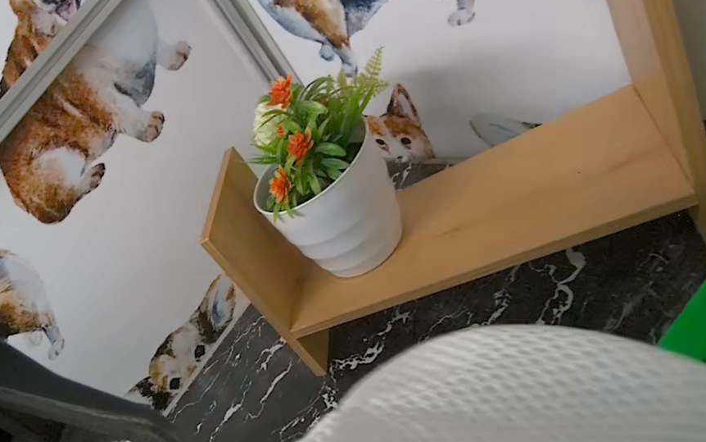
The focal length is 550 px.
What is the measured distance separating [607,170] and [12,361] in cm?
49.7

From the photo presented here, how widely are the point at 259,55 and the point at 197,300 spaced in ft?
1.161

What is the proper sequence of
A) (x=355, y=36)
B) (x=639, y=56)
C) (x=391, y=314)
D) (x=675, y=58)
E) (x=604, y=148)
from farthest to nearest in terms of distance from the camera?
(x=355, y=36) > (x=391, y=314) > (x=604, y=148) > (x=639, y=56) > (x=675, y=58)

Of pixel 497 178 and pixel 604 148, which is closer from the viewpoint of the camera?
pixel 604 148

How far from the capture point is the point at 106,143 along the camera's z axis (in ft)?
2.303

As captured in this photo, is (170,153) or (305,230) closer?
(305,230)

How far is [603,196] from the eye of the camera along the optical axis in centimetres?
52.4

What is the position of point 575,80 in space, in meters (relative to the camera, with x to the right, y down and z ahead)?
(0.202, -0.122, 0.644)

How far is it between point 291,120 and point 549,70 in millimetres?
279

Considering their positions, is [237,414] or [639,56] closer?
[639,56]

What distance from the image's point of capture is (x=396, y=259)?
0.589 m

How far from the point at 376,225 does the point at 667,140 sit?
0.224 m

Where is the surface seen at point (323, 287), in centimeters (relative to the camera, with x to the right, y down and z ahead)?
(-3.6, 6.9, 61.6)

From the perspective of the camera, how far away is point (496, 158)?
619 millimetres

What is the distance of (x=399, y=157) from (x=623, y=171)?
1.281 ft

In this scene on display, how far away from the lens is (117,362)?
0.737 m

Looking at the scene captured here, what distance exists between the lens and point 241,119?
2.766ft

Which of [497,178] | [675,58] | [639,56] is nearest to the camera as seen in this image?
[675,58]

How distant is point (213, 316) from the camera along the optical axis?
0.844m

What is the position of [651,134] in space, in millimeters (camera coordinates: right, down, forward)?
(229, -60, 548)

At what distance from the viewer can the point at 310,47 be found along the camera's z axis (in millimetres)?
806

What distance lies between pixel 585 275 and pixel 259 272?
0.296 m

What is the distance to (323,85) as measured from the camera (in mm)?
524
